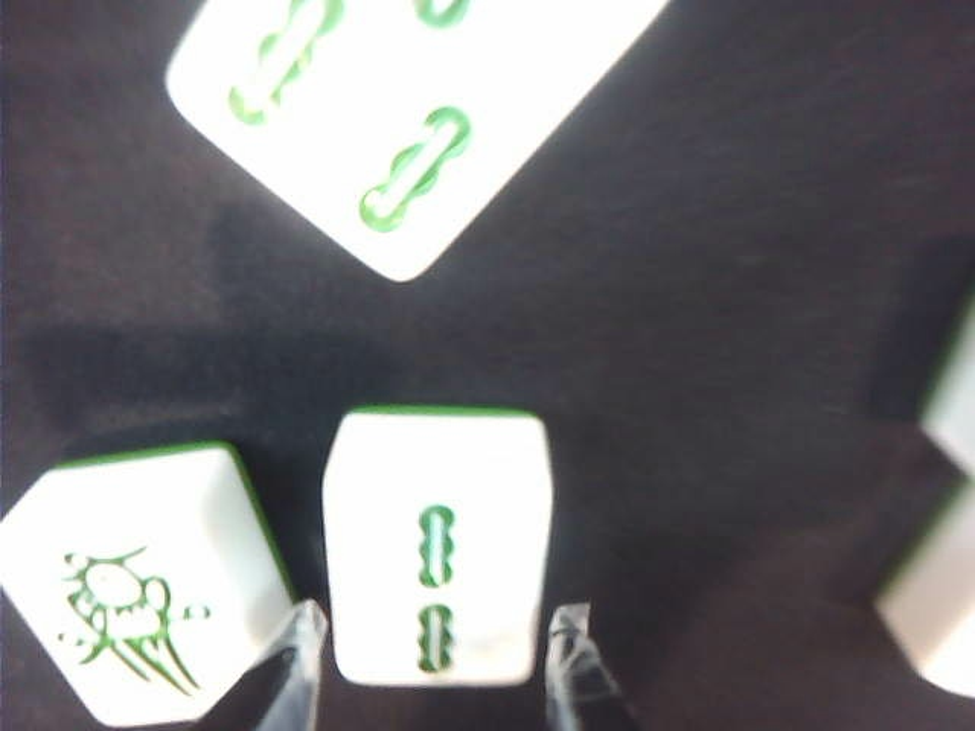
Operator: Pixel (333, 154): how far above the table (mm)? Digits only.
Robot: 21
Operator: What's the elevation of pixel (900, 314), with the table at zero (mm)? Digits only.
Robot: 0
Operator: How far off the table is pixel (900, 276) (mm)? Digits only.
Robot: 0
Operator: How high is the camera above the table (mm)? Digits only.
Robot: 97
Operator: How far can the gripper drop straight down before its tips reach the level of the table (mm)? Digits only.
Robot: 33
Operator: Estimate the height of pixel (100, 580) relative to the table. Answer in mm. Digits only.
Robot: 17
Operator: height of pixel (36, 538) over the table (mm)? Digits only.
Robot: 15
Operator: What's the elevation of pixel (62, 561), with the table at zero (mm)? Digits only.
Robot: 17
